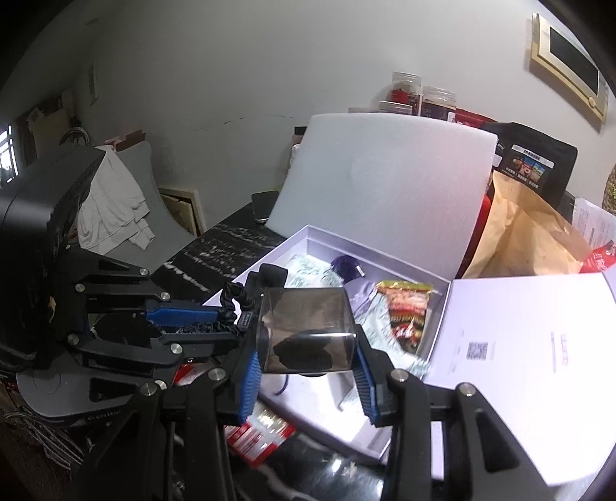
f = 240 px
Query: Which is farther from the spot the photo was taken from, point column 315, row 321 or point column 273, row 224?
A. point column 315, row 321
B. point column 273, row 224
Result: B.
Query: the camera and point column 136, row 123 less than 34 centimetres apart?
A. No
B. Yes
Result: A.
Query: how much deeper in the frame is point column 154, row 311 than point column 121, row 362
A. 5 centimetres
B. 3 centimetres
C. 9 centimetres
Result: A.
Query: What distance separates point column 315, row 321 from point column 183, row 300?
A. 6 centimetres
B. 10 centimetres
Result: B.
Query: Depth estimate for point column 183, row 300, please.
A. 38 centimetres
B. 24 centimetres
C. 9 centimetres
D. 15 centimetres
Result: D.
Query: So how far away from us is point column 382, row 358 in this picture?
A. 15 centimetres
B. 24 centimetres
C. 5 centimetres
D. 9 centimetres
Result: D.
